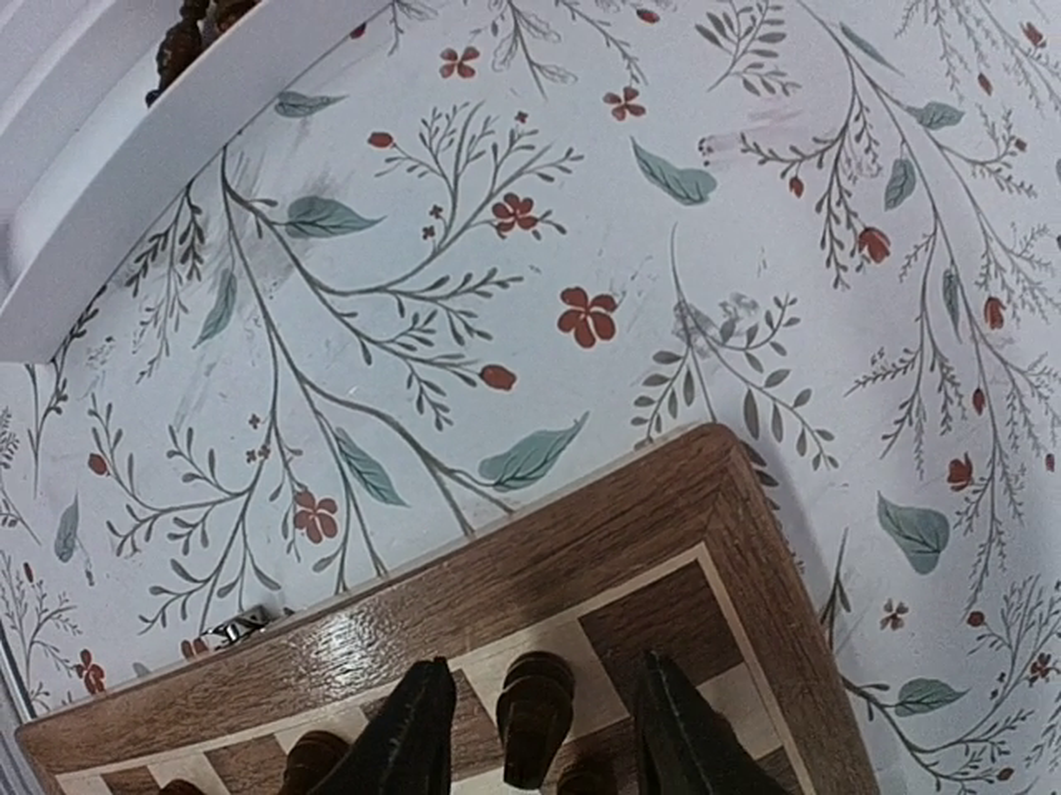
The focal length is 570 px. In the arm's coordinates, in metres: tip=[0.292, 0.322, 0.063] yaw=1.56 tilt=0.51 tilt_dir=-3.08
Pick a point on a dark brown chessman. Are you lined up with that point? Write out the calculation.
Dark brown chessman: at (536, 704)
Spot straight below the gripper: (545, 628)
Error right in the image ≈ -0.001 m
Error up in the image ≈ -0.008 m
Image right, in the arm's axes = (cos(yaw), sin(yaw)) = (cos(1.56), sin(1.56)) = (0.011, 1.000)
Image up, in the arm's axes = (-sin(yaw), cos(yaw)) = (-1.000, 0.011)
Move = error right · image right + error up · image up = -0.001 · (0.011, 1.000) + (-0.008) · (-1.000, 0.011) = (0.008, -0.001) m
Goal = tip + move = (0.292, 0.322) + (0.008, -0.001) = (0.300, 0.321) m
Distance to move = √(0.008² + (-0.001)²) = 0.008 m
Lined up (within 0.02 m)? 0.008 < 0.02, so yes
